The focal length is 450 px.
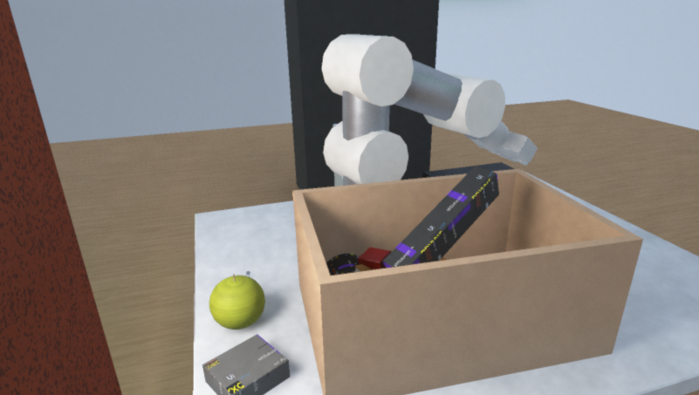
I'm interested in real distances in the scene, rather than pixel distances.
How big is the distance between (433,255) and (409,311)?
0.12 m

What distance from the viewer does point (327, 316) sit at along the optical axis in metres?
0.46

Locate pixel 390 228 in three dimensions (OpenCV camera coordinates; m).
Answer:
(0.067, 0.050, 0.727)

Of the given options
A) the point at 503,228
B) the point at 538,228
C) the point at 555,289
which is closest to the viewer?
the point at 555,289

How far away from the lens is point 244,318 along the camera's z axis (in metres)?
0.61

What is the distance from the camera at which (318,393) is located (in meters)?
0.53

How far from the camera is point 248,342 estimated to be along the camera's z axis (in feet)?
1.89

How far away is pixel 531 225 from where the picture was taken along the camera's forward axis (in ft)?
2.33

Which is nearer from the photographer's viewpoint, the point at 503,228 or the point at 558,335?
the point at 558,335

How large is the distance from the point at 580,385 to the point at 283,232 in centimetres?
59.0

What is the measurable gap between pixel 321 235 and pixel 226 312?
0.18 meters

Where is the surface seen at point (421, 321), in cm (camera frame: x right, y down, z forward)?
(8.0, 13.6, 49.1)

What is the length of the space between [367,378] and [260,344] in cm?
15.0

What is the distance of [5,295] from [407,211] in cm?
59.8

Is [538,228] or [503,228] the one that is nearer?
[538,228]

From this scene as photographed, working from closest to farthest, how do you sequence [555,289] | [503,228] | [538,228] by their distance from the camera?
1. [555,289]
2. [538,228]
3. [503,228]

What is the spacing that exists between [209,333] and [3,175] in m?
0.40

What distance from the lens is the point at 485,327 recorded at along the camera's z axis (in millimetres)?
516

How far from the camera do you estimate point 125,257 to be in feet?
7.73

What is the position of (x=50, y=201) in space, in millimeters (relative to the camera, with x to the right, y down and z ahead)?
(-564, 8, 852)

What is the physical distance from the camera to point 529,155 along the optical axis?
89.5cm

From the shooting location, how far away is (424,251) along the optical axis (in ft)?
1.84
